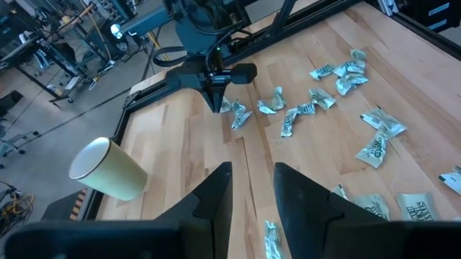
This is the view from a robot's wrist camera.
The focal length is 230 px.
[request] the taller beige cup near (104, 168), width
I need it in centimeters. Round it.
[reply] Around 9 cm.
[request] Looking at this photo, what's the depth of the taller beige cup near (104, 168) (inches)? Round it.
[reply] Around 16 in.
